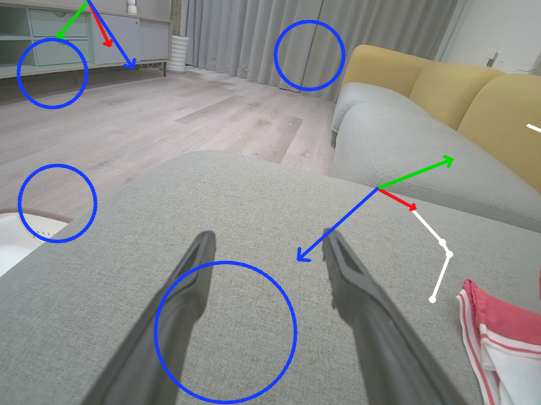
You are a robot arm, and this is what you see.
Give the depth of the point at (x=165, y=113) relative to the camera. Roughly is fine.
184 centimetres.
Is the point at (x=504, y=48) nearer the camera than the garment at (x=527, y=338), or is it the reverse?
The garment at (x=527, y=338).
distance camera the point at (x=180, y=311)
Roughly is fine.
7 centimetres.
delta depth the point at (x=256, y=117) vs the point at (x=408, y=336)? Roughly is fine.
213 centimetres.
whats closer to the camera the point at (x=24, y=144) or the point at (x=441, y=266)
The point at (x=441, y=266).
